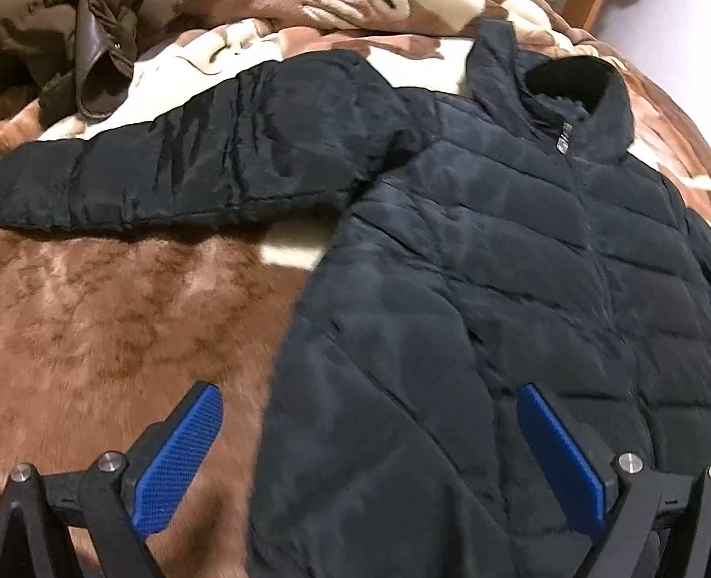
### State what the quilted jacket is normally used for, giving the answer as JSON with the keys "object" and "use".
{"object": "quilted jacket", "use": "worn on the upper body to keep warm"}

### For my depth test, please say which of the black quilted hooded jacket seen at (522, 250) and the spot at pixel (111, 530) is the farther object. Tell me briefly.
The black quilted hooded jacket seen at (522, 250) is deeper.

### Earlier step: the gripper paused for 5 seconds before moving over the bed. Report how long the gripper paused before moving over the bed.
5 seconds

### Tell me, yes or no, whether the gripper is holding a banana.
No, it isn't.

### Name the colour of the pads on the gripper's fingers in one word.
Blue

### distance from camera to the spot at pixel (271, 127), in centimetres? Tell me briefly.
Estimated at 25.9 cm.

